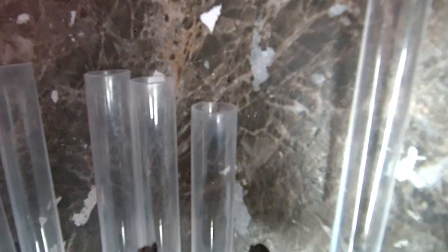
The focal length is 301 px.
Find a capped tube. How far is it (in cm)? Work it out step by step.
Location: (384, 107)
Opposite edges: (354, 86), (410, 96)
Size in pixels = sqrt((410 - 354)^2 + (96 - 86)^2) = 57 px
Actual size: about 1.7 cm
Distance from the camera = focal length * actual size / size in pixels = 301 * 1.7 / 57 = 9.0 cm
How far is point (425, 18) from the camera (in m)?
0.090
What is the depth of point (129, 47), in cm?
10.7
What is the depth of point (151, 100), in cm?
10.9
